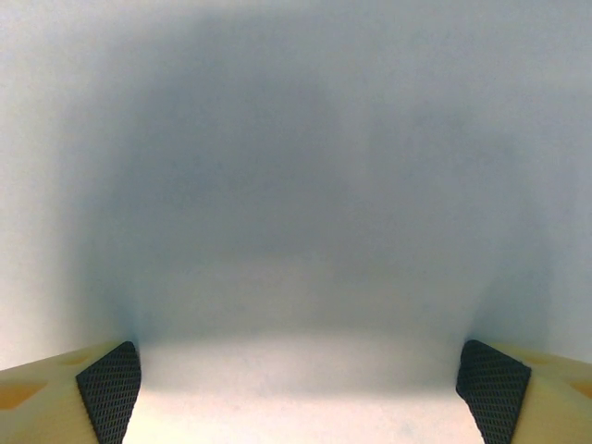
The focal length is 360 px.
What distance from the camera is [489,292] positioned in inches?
3.47

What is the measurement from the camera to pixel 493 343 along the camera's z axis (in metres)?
0.09

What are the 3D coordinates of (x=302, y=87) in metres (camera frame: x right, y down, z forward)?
(0.001, -0.031, 0.081)

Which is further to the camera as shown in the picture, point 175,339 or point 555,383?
point 175,339

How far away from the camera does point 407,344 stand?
0.300 ft

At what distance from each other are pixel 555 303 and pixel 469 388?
0.097 feet

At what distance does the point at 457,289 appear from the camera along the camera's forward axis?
0.09 m

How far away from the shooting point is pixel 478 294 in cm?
8.8

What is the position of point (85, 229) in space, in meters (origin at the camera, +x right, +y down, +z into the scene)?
(-0.053, 0.001, 0.089)

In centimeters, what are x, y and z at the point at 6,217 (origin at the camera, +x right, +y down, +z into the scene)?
(-7.3, -0.2, 8.9)

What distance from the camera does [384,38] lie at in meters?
0.08

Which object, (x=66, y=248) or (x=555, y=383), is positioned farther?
(x=66, y=248)

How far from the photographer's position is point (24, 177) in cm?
8.7

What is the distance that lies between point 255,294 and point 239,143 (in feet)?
0.12

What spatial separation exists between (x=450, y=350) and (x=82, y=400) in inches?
3.29

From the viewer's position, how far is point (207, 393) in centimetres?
9.6

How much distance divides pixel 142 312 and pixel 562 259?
4.12 inches

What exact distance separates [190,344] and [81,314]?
0.03 metres

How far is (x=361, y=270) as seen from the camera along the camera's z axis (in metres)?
0.09

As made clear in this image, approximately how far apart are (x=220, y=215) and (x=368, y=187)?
0.118 ft
